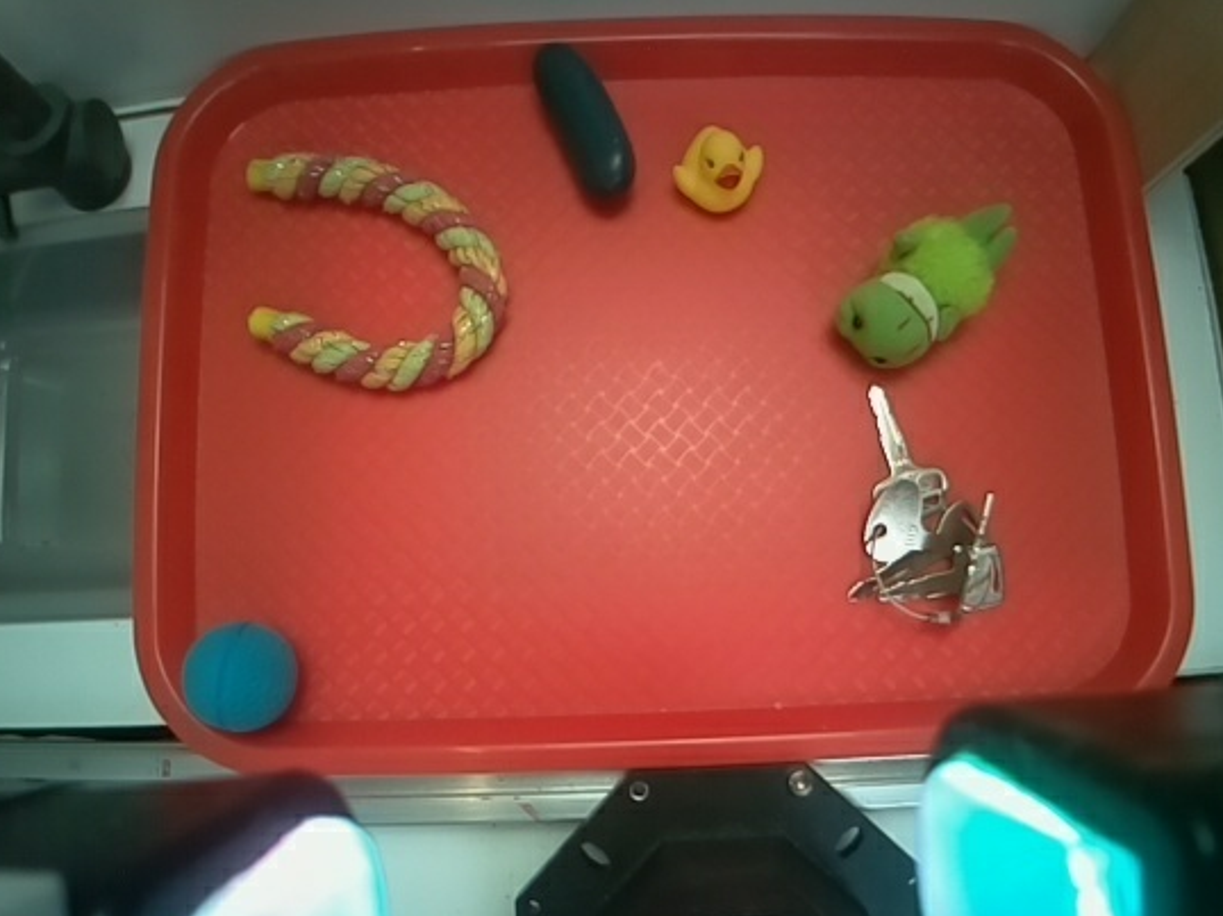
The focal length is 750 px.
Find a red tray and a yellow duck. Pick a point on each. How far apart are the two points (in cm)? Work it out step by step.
Red tray: at (653, 676), depth ≈ 29.6 cm
Yellow duck: at (719, 171), depth ≈ 29.3 cm
Difference in the image plane ≈ 20.1 cm
Depth difference = 29.6 − 29.3 = 0.3 cm
Total distance = √(difference in the image plane² + depth difference²) = √(20.1² + 0.3²) = 20.1 cm
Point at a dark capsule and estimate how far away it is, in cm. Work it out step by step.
Location: (583, 123)
Opposite edges: (555, 136), (614, 108)
Span in pixels = √((614 − 555)² + (136 − 108)²) = 65 px
Actual span ≈ 2.7 cm
Distance = focal length × actual span ÷ span in pixels = 750 × 2.7 ÷ 65 = 31.2 cm
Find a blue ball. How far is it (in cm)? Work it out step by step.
Location: (242, 676)
Opposite edges: (182, 678), (296, 678)
Span in pixels = 296 − 182 = 114 px
Actual span ≈ 4.2 cm
Distance = focal length × actual span ÷ span in pixels = 750 × 4.2 ÷ 114 = 27.6 cm
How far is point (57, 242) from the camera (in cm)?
30.9
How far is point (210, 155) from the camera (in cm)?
30.7
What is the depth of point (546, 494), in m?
0.300
